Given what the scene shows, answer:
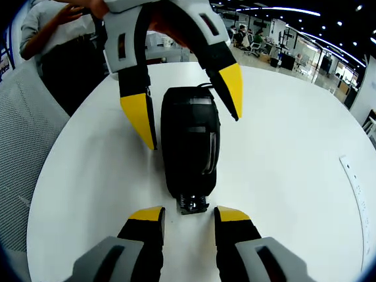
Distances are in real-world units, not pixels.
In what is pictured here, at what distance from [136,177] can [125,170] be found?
0.71 inches

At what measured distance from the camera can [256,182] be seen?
0.14m

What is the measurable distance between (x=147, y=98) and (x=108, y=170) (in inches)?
4.32

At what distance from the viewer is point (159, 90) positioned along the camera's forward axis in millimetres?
286

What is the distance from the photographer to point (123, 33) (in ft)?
0.25

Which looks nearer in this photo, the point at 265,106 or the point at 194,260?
the point at 194,260

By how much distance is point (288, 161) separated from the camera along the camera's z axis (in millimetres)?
162

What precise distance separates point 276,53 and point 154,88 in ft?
17.27

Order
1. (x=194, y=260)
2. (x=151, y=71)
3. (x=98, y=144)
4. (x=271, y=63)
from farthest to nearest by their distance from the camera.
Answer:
(x=271, y=63)
(x=151, y=71)
(x=98, y=144)
(x=194, y=260)

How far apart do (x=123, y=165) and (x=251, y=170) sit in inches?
6.19

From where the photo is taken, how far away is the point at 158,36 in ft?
2.82

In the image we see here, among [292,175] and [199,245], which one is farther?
[292,175]

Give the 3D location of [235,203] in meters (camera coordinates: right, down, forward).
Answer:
(0.049, 0.064, 0.129)

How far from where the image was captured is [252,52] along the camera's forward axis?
405.8 cm

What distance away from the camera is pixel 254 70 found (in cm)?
42.4

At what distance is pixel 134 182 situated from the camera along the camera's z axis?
14.4cm

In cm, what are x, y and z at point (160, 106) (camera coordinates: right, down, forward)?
(-5.0, -6.2, 24.3)

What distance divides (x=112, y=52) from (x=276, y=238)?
0.23 metres

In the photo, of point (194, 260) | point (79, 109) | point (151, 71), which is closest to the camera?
point (194, 260)

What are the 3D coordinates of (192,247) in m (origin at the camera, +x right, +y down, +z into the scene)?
(0.005, 0.096, 0.100)

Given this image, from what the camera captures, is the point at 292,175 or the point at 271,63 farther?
the point at 271,63

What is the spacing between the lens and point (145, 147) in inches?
7.00

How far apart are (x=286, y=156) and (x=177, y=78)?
301 millimetres
